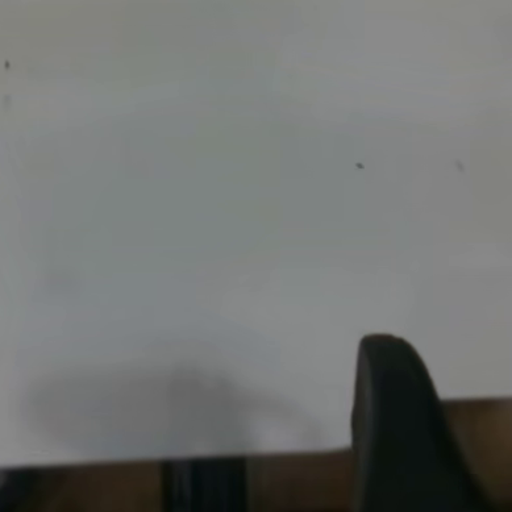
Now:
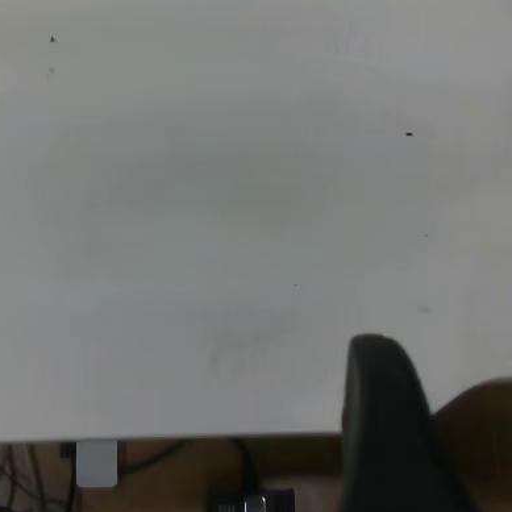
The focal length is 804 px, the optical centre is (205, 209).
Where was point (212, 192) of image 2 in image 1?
[169, 227]
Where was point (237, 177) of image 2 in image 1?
[193, 211]
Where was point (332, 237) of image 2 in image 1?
[283, 271]
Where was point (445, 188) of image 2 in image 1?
[389, 222]
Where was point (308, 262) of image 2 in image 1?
[260, 296]
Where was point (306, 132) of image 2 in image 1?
[259, 165]
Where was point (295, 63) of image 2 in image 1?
[249, 93]
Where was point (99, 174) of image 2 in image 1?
[58, 209]
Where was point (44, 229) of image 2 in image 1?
[5, 266]
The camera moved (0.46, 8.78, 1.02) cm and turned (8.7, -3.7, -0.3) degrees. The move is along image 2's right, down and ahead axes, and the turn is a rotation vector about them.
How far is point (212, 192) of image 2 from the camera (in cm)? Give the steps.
Match in image 1: (169, 227)
Lens distortion: small
Without the rotation = (169, 227) rotated by (-8.7, 3.7, 0.3) degrees = (220, 350)
Disparity in y = 350 - 192 = 158 px
Pixels from centre = 350 - 209 = 141 px
Depth = (focal length * move down - pixels from centre * move ahead) / disparity = (804 * 8.78 - 141 * 1.02) / 158 = (7059.12 - 143.82) / 158 = 6915.3 / 158 = 43.8 cm
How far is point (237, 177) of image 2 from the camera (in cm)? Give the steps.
Match in image 1: (193, 211)
Lens distortion: small
Without the rotation = (193, 211) rotated by (-8.7, 3.7, 0.3) degrees = (245, 334)
Disparity in y = 334 - 177 = 157 px
Pixels from centre = 334 - 209 = 125 px
Depth = (focal length * move down - pixels from centre * move ahead) / disparity = (804 * 8.78 - 125 * 1.02) / 157 = (7059.12 - 127.5) / 157 = 6931.62 / 157 = 44.2 cm
